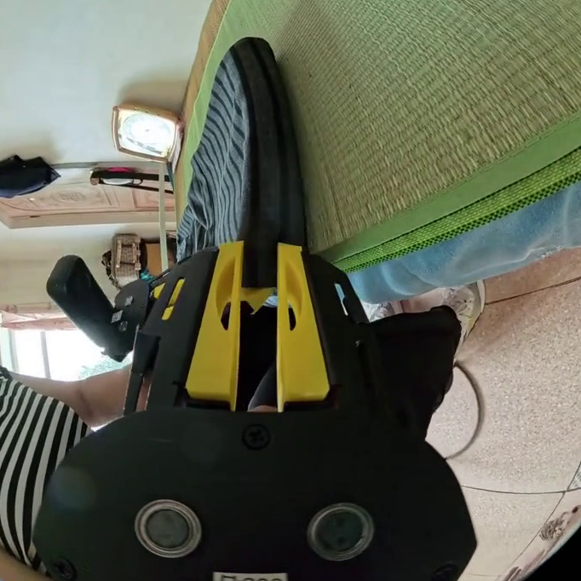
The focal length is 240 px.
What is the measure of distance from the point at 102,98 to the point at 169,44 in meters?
0.417

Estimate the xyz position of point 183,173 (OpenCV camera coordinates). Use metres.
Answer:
(-0.459, -0.502, 0.884)

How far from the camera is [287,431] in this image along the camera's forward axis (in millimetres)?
52

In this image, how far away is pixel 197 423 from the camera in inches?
1.95

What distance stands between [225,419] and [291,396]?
21 mm

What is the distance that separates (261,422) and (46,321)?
3870 millimetres

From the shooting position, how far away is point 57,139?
2.270 feet

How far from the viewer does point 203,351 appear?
7.0cm

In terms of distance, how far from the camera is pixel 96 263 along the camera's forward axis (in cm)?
252.9

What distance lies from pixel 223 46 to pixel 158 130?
0.796m

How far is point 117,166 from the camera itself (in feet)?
3.687

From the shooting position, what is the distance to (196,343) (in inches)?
2.82

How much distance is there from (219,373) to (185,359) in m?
0.011

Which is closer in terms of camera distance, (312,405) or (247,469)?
(247,469)

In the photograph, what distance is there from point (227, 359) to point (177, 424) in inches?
1.00

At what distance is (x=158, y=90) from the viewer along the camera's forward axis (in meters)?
0.703

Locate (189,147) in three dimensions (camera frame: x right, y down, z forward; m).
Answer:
(-0.379, -0.541, 0.752)

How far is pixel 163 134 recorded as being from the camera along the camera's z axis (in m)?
0.916

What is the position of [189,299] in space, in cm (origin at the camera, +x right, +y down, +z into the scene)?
(-3.6, 0.4, 8.2)
